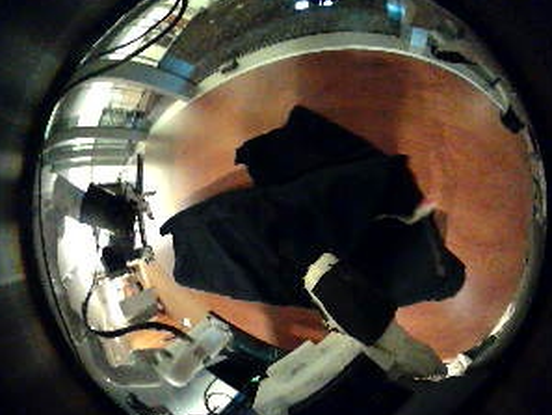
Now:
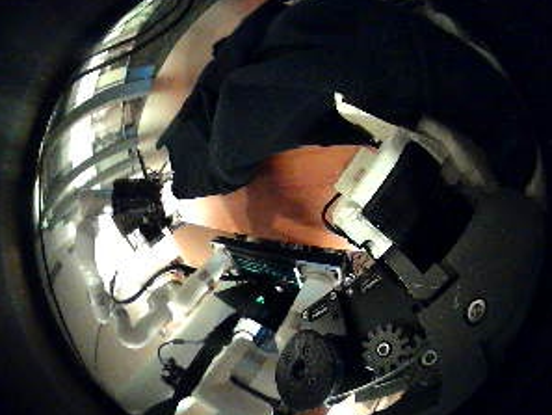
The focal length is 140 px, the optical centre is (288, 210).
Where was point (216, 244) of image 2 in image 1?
[214, 319]
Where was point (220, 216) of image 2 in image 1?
[254, 326]
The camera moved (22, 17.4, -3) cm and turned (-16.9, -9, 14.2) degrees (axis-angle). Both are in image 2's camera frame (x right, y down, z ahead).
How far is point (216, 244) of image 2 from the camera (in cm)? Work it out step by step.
Match in image 1: (214, 319)
Lens distortion: too large to triangulate
Depth by eye ≈ 59.3 cm
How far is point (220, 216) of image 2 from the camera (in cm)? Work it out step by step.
Match in image 1: (254, 326)
Lens distortion: too large to triangulate
Depth by eye ≈ 37.4 cm
